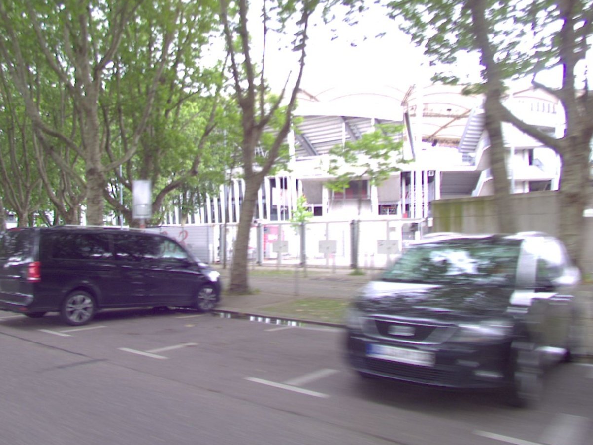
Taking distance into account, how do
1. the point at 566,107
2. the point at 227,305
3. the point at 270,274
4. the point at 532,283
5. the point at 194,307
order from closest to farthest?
the point at 532,283 → the point at 194,307 → the point at 227,305 → the point at 566,107 → the point at 270,274

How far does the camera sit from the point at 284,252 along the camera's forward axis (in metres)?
28.6

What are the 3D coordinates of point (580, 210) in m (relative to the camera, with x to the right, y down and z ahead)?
(8.13, -0.32, 15.20)

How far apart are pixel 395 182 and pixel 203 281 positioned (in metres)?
64.2

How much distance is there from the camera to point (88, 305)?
9.07 m

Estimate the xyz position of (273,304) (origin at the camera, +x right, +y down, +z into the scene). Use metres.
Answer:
(-0.61, 2.06, 12.66)

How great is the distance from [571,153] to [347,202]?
206 feet

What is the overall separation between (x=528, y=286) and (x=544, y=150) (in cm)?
8324

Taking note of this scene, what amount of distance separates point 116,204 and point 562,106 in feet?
73.0

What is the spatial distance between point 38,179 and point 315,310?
1285 inches

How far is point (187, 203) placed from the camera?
7769cm

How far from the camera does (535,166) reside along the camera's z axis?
257ft

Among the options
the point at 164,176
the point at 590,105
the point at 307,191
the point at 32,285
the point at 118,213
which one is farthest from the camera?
the point at 307,191

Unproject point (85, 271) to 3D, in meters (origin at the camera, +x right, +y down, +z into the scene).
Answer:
(-4.06, 0.92, 9.10)

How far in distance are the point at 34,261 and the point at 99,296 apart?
4.89ft

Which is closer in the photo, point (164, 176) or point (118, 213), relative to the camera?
point (164, 176)

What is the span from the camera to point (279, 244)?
28738 millimetres

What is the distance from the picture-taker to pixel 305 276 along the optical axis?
20.1m

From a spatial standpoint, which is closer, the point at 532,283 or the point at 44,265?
the point at 532,283

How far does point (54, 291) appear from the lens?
8.49 metres

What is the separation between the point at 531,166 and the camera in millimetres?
78164

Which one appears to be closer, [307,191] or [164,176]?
[164,176]

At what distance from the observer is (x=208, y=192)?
7618 centimetres
